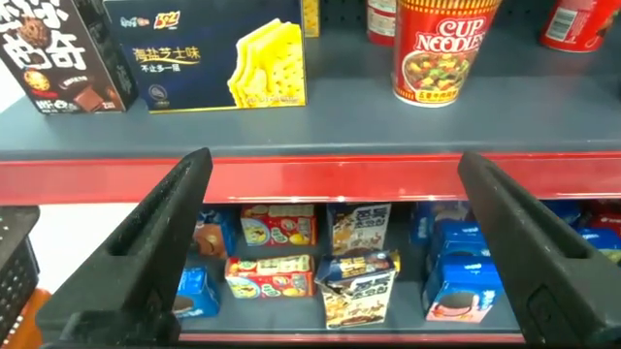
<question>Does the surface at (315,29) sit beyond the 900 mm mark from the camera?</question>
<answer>no</answer>
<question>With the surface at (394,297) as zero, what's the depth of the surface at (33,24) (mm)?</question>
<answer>around -339 mm</answer>
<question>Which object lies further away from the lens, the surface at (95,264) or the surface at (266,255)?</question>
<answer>the surface at (266,255)</answer>
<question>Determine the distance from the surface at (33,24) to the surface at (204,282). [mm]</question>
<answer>around 421 mm</answer>
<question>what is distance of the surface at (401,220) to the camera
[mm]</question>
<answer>around 707 mm</answer>
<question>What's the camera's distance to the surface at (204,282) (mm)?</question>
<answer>around 544 mm</answer>
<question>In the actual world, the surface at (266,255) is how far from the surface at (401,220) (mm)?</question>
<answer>around 306 mm</answer>
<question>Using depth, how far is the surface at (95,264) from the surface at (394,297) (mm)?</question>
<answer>around 606 mm</answer>
